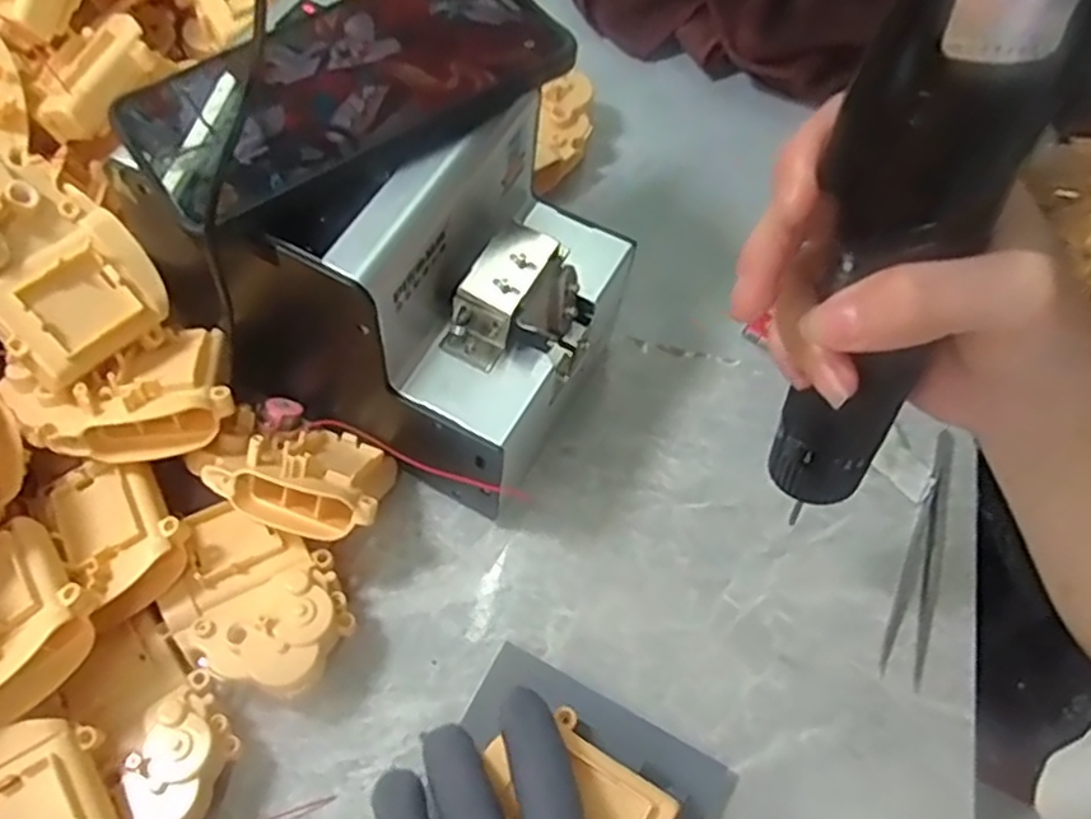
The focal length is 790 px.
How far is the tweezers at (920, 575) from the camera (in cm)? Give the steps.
Edge pixels: (937, 438), (890, 656)
Actual size parallel to the image plane ≈ 10.8 cm
Size in the image = √((937 - 890)² + (656 - 438)²) = 223 px
Depth = focal length × actual size / size in the image = 790 × 10.8 / 223 = 38.3 cm
